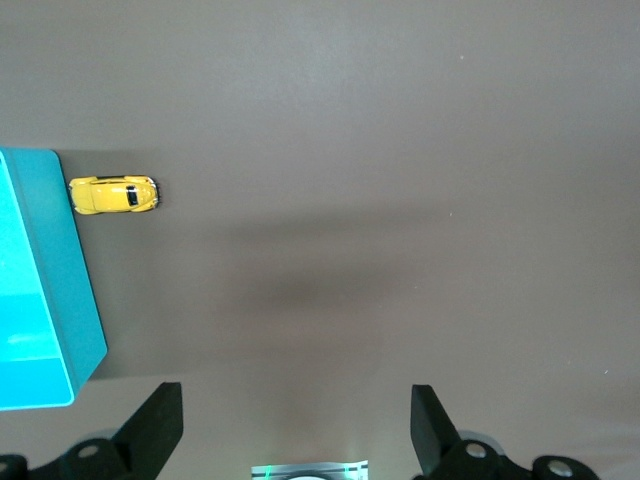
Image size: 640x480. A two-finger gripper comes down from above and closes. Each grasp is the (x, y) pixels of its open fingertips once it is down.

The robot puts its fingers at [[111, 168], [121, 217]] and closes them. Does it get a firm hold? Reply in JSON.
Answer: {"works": true}

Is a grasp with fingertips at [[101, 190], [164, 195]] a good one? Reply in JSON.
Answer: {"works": false, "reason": "finger_hits_object"}

